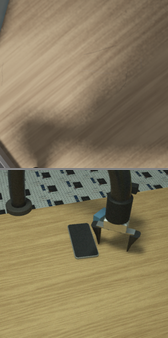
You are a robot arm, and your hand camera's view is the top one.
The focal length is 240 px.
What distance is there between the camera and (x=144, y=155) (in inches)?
6.31

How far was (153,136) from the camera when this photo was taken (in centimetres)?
15.7

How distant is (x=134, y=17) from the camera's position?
5.55 inches

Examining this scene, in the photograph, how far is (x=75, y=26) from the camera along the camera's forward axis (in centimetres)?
14.5

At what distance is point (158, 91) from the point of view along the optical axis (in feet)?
0.492

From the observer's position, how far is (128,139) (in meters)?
0.159

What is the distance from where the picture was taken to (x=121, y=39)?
14.5 centimetres

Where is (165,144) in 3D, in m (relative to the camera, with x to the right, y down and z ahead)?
(0.054, 0.040, 0.158)

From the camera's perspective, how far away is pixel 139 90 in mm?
151

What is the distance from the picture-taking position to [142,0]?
0.455ft

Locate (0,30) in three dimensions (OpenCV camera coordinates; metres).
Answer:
(-0.049, -0.032, 0.146)
